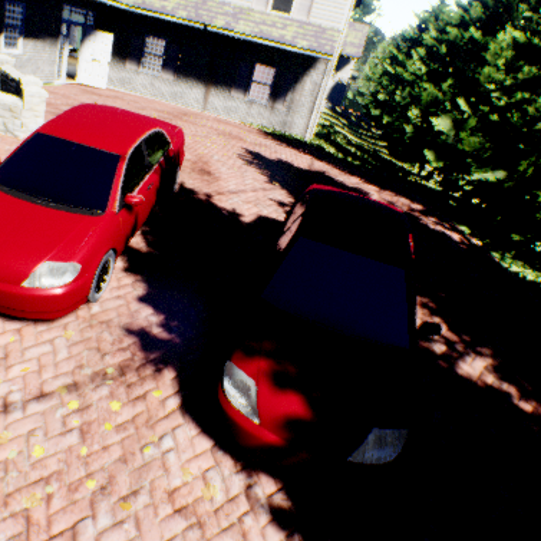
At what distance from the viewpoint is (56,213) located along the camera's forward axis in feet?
17.3

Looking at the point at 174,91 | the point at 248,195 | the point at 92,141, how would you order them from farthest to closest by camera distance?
the point at 174,91 → the point at 248,195 → the point at 92,141

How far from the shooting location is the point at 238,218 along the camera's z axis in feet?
28.2

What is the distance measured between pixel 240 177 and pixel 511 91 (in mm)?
10750

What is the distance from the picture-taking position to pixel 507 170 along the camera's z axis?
1144 cm

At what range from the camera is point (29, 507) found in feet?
12.1

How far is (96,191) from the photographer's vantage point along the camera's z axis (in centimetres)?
561

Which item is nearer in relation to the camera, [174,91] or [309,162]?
[309,162]

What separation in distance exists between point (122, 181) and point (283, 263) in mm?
2446

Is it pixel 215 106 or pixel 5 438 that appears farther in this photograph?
pixel 215 106

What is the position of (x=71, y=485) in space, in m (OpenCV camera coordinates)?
(-1.74, 1.85, 3.91)

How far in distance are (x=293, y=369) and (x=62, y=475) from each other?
2.25 m

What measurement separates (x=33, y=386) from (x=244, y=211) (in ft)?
17.5

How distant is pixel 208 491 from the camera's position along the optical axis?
167 inches

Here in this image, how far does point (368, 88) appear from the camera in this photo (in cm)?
7171

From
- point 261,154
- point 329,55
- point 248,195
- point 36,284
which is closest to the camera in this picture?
point 36,284

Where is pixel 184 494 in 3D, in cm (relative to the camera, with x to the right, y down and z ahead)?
(-79, 197, 416)

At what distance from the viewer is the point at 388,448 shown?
4348mm

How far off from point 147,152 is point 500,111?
44.8ft

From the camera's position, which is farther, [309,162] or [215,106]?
[215,106]

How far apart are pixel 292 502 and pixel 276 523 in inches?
10.2

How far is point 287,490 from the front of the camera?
4503mm

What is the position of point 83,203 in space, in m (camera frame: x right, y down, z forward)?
(-2.36, -0.86, 5.49)
